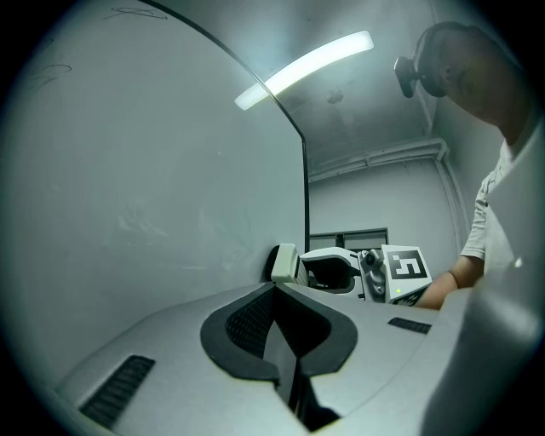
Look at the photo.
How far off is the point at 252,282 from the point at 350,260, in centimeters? 15.8 cm.
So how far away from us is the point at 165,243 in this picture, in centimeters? 8.1 cm.
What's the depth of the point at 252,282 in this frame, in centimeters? 14.7 cm.
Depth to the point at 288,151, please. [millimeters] 273 mm.
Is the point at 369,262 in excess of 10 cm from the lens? Yes.
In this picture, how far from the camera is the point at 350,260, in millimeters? 188 mm.
